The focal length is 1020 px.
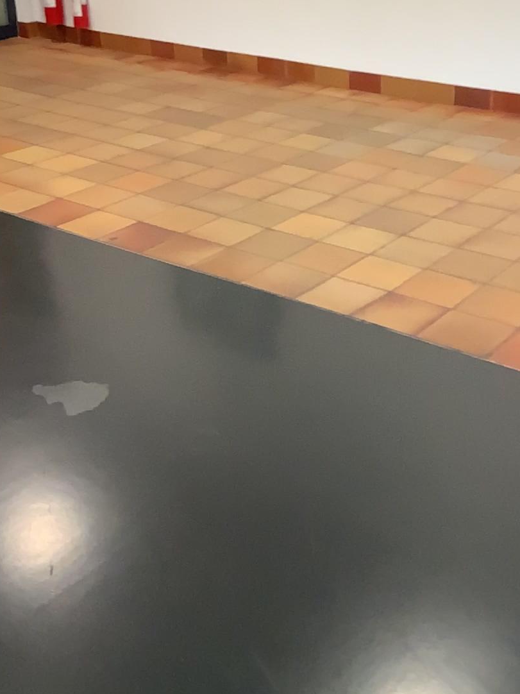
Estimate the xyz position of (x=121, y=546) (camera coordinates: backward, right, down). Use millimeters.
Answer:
(-2370, -315, 450)

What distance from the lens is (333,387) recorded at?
3.00 meters

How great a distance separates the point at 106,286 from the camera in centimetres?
367

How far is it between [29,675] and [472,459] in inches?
47.8

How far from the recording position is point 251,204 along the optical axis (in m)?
4.40

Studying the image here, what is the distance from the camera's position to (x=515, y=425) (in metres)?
2.78

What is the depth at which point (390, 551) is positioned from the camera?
7.65 feet

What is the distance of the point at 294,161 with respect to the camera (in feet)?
16.2

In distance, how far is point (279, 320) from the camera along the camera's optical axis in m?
3.40

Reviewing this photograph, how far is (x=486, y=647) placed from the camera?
2058 mm

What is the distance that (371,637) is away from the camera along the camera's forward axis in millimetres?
2092

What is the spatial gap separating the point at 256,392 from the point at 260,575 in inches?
31.7

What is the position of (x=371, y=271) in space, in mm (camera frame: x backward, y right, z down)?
(-3724, 409, -276)

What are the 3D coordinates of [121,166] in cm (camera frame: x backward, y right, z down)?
(-490, -67, -88)
